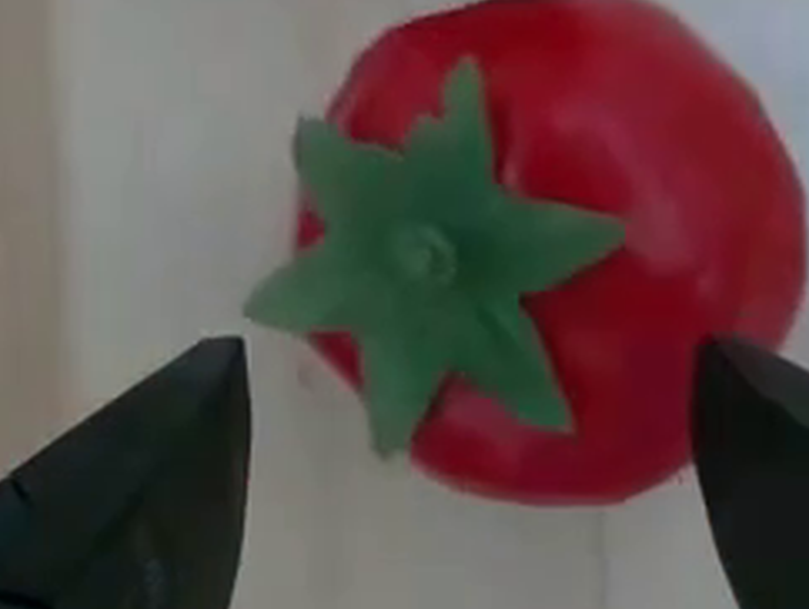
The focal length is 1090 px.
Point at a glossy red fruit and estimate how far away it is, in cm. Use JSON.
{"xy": [636, 145], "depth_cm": 12.4}
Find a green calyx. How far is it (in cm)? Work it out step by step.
Pixel: (429, 262)
Opposite edges: (301, 123), (569, 416)
Span in the image = sqrt((569 - 301)**2 + (416 - 123)**2) = 397 px
True span ~ 4.7 cm
Depth = focal length * true span / span in the image = 1090 * 4.7 / 397 = 12.9 cm
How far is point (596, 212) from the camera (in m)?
0.121
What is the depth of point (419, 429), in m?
0.134
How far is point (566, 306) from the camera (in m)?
0.123
